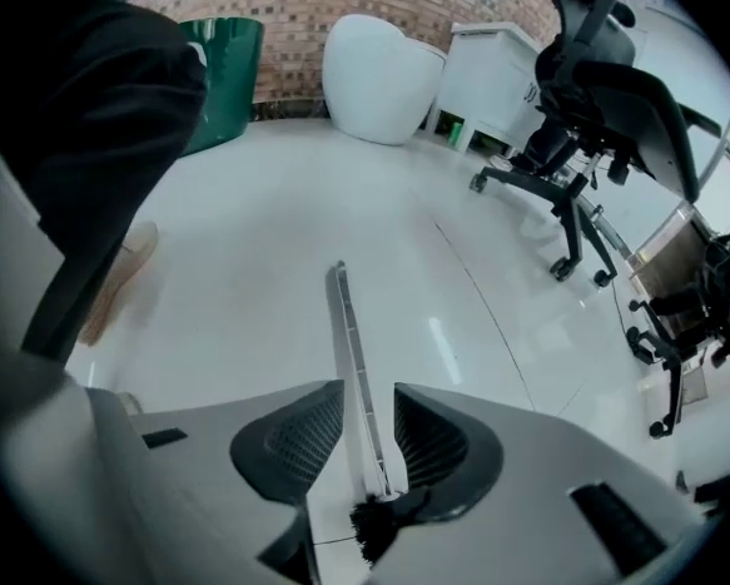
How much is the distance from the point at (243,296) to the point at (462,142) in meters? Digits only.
1.297
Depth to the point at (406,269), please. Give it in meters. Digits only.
0.293
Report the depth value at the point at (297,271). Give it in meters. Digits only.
0.256
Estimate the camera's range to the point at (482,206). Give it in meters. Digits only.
0.499
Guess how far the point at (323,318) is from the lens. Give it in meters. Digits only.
0.226
